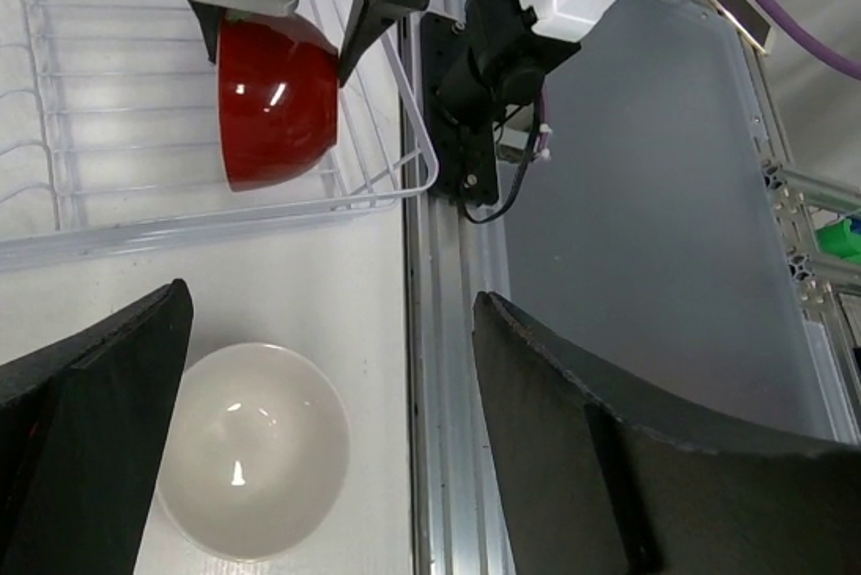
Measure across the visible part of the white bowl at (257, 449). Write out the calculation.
Real size: about 11.8 cm
Opposite edges: (231, 558), (283, 349)
Size in pixels = sqrt((283 - 231)^2 + (558 - 349)^2) = 215 px
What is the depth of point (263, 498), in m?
0.39
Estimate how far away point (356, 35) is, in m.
0.32
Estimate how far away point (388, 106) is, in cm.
55.6
